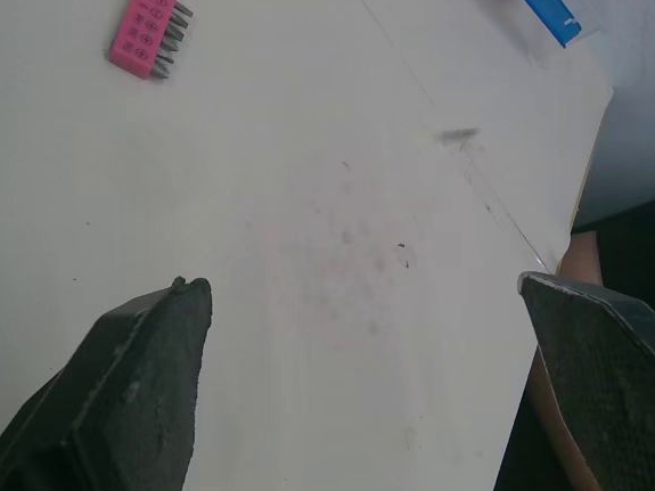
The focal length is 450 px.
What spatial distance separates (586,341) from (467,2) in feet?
1.396

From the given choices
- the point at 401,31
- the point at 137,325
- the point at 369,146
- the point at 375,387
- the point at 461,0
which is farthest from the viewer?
the point at 461,0

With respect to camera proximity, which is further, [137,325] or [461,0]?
[461,0]

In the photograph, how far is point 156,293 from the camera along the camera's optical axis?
3.37 inches

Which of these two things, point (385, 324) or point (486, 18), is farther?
point (486, 18)

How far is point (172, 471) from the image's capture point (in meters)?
0.074

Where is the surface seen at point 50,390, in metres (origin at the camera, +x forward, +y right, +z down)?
(0.058, -0.036, 0.019)

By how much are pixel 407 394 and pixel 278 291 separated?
3.59 inches

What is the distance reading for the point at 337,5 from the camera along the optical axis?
0.291 meters

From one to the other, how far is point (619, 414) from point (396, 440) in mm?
169

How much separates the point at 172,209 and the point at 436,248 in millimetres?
167

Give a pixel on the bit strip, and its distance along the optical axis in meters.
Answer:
(146,27), 0.186 meters

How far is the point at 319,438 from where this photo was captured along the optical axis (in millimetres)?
194

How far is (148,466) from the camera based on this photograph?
0.211 ft

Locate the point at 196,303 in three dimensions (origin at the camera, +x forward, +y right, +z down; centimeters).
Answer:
(9.3, -2.7, 1.2)

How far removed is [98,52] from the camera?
0.589 feet

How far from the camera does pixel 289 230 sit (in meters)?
0.217

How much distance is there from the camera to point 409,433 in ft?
0.744
